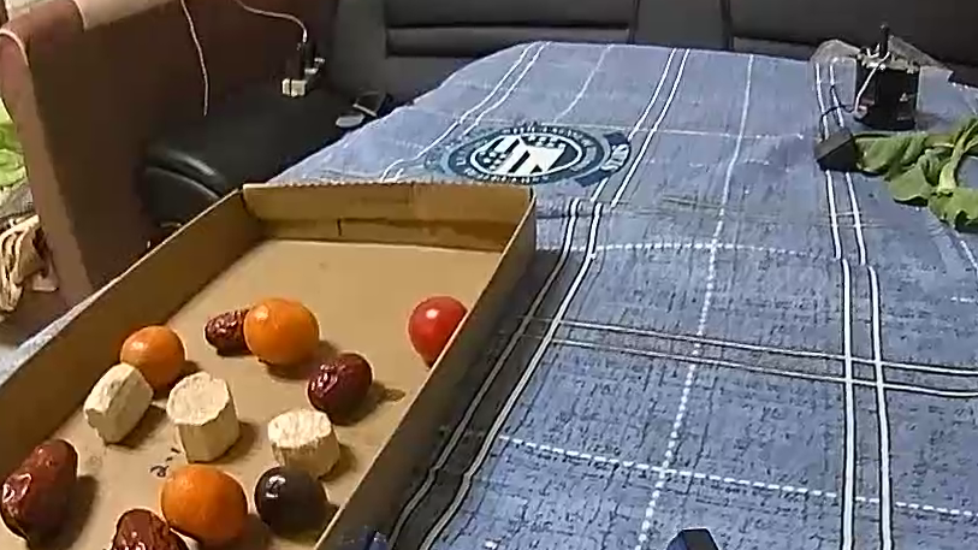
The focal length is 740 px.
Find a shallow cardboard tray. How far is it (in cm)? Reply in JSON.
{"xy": [402, 212], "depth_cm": 42.9}
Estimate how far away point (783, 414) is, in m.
0.292
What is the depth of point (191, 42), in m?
1.498
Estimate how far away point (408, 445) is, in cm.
26.6
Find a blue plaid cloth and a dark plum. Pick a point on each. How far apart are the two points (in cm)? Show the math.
Blue plaid cloth: at (895, 437), depth ~ 27.3 cm
Dark plum: at (290, 497), depth ~ 25.1 cm
Difference in the image plane ~ 23.5 cm
Depth difference = 27.3 - 25.1 = 2.2 cm
Straight-line distance = sqrt(difference in the image plane**2 + depth difference**2) = sqrt(23.5**2 + 2.2**2) = 23.6 cm
